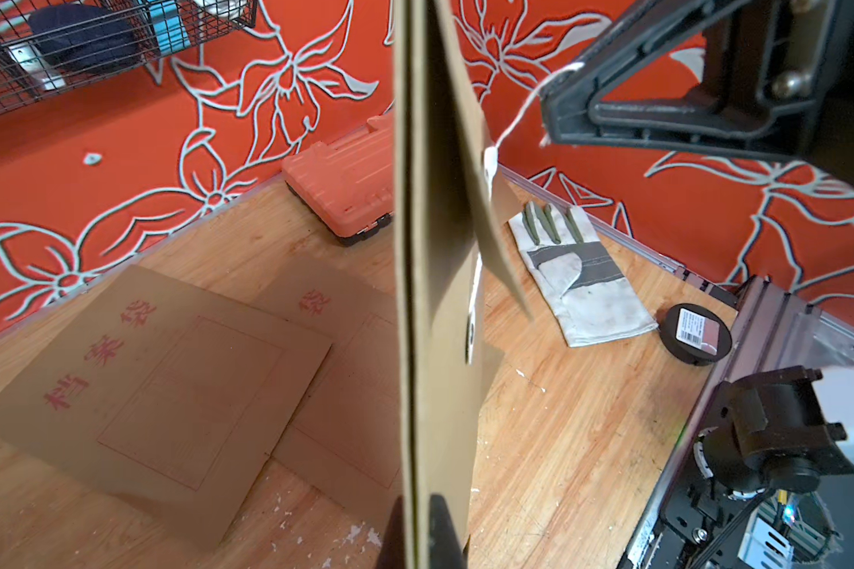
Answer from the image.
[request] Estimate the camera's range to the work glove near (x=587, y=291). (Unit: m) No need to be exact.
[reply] 0.56 meters
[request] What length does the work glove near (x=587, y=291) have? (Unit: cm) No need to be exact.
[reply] 25 centimeters
